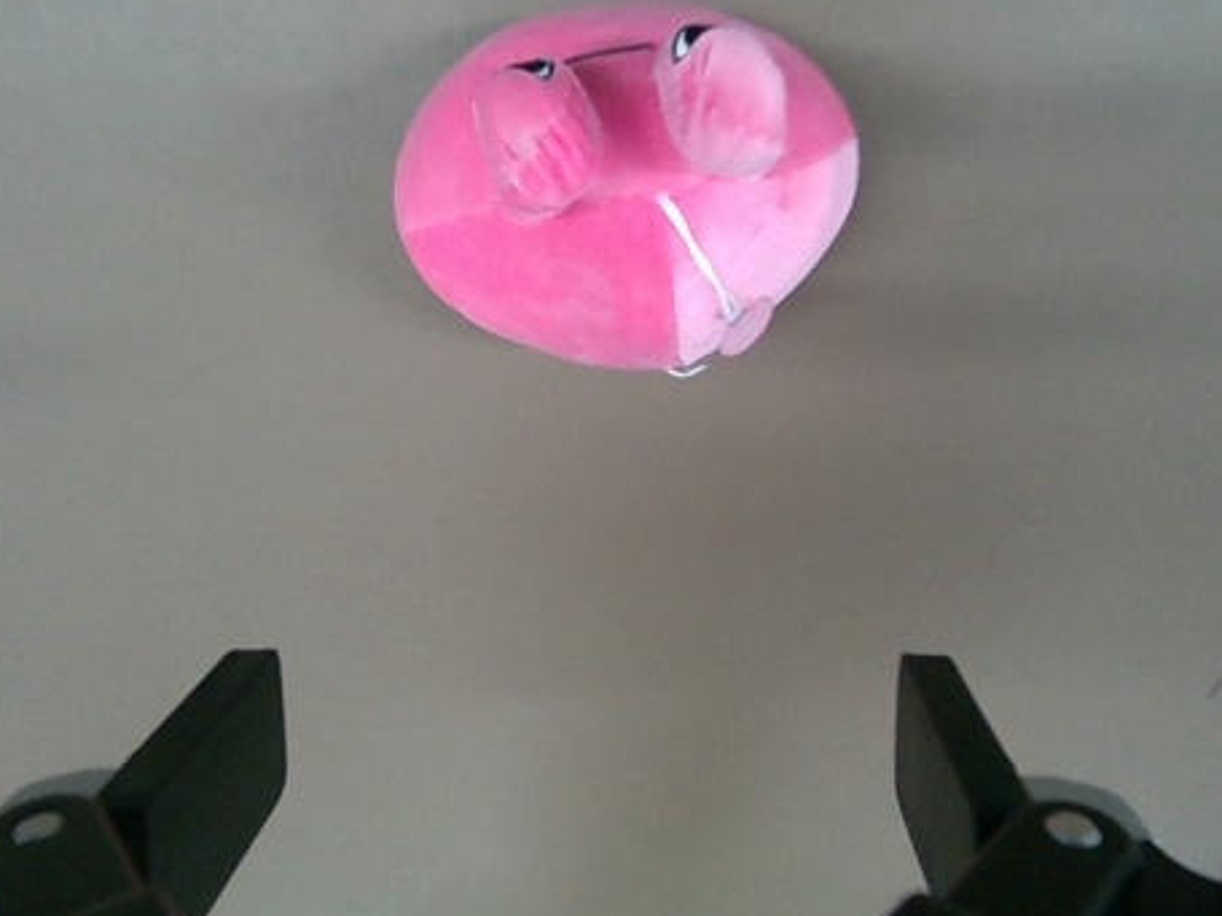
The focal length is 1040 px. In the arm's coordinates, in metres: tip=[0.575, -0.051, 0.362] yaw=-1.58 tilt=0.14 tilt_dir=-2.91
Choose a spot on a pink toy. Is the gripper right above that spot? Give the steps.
Pink toy: pixel (627, 175)
Going straight down, the gripper lands at: (608, 341)
Offset right in the picture ≈ 0.008 m
Offset up in the picture ≈ 0.068 m
Picture right, in the arm's axes = (cos(yaw), sin(yaw)) = (cos(-1.58), sin(-1.58)) = (-0.009, -1.000)
Picture up, in the arm's axes = (-sin(yaw), cos(yaw)) = (1.000, -0.009)
Move = offset right * picture right + offset up * picture up = 0.008 * (-0.009, -1.000) + 0.068 * (1.000, -0.009) = (0.068, -0.009) m
Target = tip + move = (0.575, -0.051) + (0.068, -0.009) = (0.643, -0.060) m
Distance to move = sqrt(0.068^2 + (-0.009)^2) = 0.069 m
Lined up (within 0.02 m)? 0.069 >= 0.02, so no
